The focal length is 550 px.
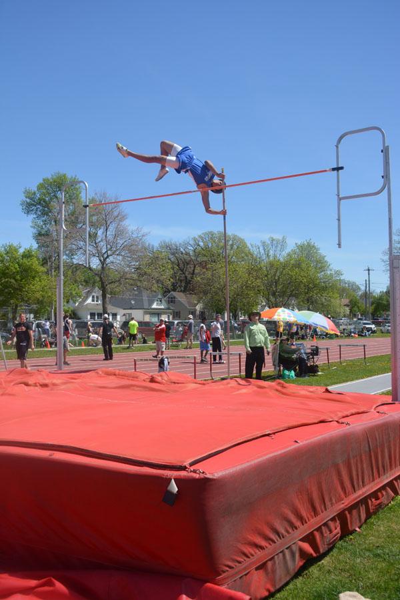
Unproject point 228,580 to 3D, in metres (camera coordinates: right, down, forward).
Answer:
(0.14, 1.35, 2.65)

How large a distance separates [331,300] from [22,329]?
50.2m

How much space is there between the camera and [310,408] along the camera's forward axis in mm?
4496

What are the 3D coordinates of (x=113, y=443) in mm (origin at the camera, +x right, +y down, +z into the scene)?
(-481, 800, 3059)

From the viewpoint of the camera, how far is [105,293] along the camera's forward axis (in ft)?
120

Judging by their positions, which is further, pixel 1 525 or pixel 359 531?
pixel 359 531

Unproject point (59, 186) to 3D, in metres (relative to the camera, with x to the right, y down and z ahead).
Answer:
(-13.79, -11.17, 53.94)

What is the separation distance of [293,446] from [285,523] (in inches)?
16.9

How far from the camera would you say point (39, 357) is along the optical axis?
73.2 feet

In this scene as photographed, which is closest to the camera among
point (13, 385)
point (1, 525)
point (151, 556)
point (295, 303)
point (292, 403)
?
point (151, 556)

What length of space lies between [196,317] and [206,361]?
54677mm

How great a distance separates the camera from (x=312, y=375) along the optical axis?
1380 centimetres

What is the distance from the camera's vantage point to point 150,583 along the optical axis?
2658 mm

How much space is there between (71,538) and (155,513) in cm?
63

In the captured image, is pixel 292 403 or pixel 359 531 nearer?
pixel 359 531

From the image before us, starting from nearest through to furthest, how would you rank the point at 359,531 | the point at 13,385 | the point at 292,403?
the point at 359,531
the point at 292,403
the point at 13,385

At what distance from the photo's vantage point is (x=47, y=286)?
36.8 m

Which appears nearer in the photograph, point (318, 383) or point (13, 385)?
point (13, 385)

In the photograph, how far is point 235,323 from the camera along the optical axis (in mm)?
46625

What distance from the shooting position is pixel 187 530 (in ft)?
8.48

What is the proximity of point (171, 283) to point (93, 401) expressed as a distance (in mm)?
63499

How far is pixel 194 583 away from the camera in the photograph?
2.61 metres

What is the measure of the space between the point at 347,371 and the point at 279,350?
2624mm
